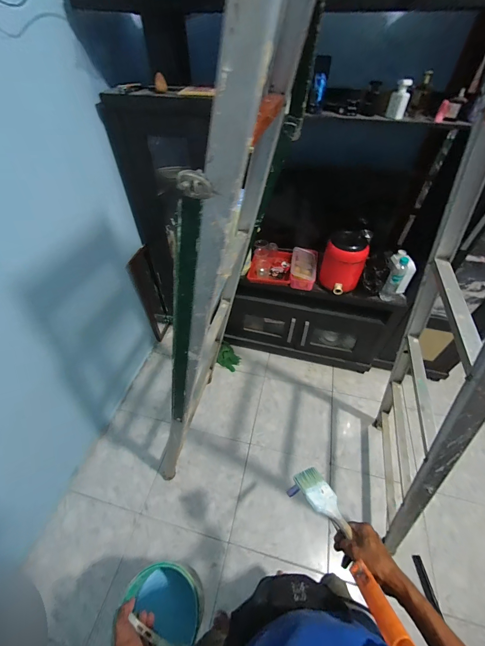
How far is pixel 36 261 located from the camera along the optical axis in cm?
99.9

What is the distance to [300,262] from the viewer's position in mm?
1340

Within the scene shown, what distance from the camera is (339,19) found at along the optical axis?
1.10 meters

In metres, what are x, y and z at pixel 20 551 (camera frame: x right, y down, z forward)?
(-0.822, 0.847, 1.032)

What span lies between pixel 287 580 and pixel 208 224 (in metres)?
0.60

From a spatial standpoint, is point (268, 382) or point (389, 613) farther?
point (268, 382)

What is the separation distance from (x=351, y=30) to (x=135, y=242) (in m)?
1.36

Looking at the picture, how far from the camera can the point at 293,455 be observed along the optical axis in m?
1.37

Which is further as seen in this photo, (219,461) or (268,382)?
(268,382)

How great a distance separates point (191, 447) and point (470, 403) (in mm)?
1256

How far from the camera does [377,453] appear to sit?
1.38m

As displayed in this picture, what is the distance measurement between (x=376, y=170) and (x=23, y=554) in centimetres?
221.2

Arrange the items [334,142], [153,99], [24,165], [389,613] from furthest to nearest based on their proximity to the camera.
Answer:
[334,142], [153,99], [24,165], [389,613]

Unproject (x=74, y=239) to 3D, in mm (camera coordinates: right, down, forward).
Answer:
(-711, -356, 1134)

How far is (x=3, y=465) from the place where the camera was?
39.17 inches

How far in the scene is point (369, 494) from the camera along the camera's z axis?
4.258 feet

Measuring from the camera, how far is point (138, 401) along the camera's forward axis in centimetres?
160.3

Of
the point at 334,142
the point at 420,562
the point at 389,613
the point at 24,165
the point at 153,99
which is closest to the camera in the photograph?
the point at 389,613

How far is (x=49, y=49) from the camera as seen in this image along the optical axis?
0.83 meters

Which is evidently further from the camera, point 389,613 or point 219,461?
point 219,461

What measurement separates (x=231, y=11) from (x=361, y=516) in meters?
1.60

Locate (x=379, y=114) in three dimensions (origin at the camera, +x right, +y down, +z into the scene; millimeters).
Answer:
(498, -761, 957)

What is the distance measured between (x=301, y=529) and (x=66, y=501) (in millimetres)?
1052
